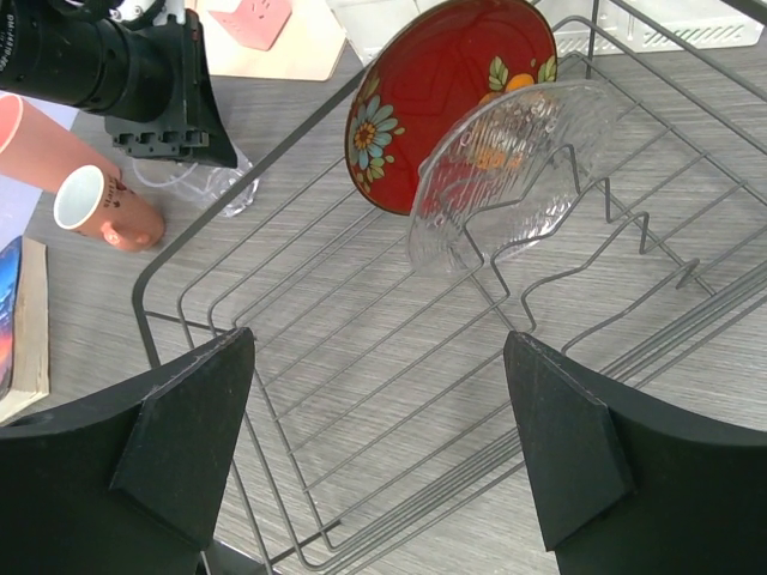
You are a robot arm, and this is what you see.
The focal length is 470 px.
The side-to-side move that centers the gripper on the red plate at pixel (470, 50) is 55 mm to the right.
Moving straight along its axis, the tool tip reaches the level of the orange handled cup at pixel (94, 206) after 258 mm.
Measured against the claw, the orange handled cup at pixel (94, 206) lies left.
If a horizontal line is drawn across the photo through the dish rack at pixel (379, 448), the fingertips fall above it.
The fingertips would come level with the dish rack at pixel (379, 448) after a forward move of 51 mm.
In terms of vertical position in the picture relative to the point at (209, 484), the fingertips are further up.
